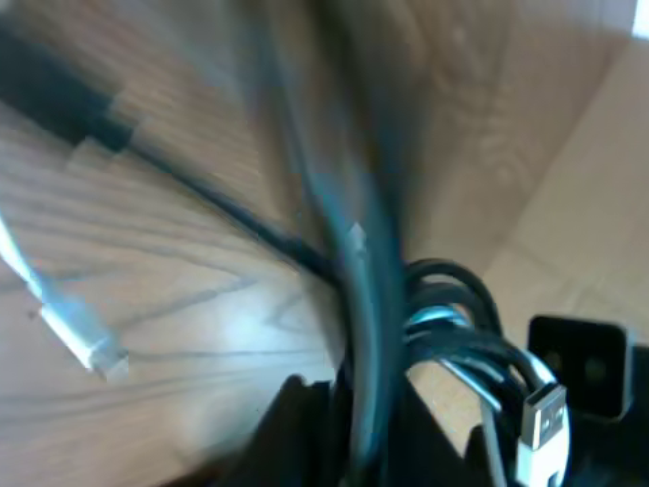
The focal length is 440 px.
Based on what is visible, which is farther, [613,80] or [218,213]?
[613,80]

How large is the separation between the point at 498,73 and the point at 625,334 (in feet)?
1.026

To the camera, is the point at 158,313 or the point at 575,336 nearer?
the point at 575,336

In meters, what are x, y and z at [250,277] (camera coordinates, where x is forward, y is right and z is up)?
(0.300, -0.049, -0.023)

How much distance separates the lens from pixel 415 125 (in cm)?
35.2

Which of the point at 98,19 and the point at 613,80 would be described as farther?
the point at 613,80

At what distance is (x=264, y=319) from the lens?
34.1 cm

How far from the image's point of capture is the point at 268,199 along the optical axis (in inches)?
10.68

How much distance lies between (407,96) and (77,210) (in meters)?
0.232

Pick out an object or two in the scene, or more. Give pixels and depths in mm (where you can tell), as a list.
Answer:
- black cord [365, 340]
- white USB plug [537, 426]
- small plug [81, 336]: 225 mm
- black plug [41, 92]: 157 mm

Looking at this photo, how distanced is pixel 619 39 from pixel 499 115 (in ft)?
1.330

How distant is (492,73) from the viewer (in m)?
0.406

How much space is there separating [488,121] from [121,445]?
1.434 ft

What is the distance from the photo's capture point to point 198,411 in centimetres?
34.0

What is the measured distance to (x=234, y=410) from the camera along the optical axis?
38.0cm

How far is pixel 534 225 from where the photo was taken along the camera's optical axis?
0.797 m

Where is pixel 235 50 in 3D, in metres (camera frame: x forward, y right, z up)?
(0.202, -0.040, 0.088)

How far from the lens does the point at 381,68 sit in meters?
0.284
